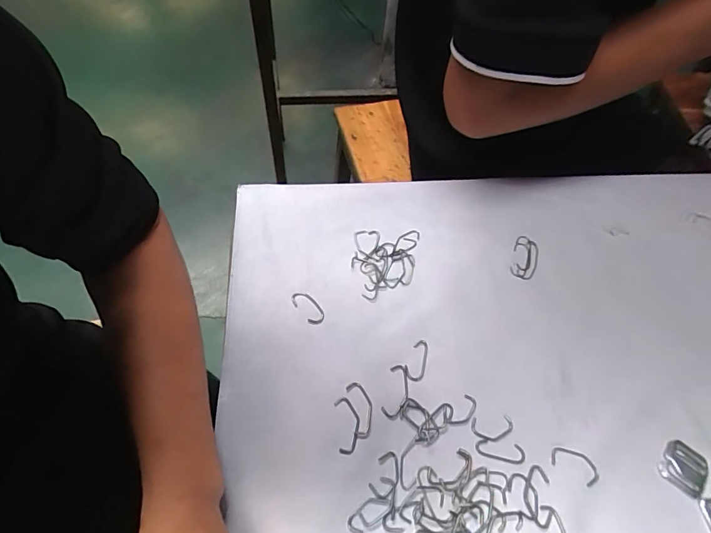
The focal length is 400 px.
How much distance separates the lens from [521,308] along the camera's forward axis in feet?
1.21

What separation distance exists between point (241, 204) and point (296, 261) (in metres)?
0.09

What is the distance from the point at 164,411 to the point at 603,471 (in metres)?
0.32

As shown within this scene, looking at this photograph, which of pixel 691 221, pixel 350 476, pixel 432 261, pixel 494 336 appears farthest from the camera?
pixel 691 221

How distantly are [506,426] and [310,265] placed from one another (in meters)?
0.21

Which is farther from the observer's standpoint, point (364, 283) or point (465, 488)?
point (364, 283)

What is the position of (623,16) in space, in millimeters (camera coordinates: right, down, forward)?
(181, -169, 271)

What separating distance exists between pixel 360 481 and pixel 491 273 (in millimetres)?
216

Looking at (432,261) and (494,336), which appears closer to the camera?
(494,336)

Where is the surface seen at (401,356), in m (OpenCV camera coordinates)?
(0.039, 0.076, 0.339)

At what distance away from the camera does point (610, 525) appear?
28.5 centimetres

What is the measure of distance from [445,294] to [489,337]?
0.172 feet

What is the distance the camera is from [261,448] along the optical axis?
0.29 meters

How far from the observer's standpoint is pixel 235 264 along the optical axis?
1.230 ft

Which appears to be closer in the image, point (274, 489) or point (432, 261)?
point (274, 489)

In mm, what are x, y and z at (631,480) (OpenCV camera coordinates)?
(207, 160, 300)

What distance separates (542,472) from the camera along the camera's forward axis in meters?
0.30

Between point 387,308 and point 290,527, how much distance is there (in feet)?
0.60

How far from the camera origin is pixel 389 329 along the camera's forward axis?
352 millimetres

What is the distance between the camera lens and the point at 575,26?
26.6 cm

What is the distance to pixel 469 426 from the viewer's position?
31.4 cm

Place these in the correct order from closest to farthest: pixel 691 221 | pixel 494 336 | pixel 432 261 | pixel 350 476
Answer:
pixel 350 476, pixel 494 336, pixel 432 261, pixel 691 221

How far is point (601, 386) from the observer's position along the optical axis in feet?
1.11
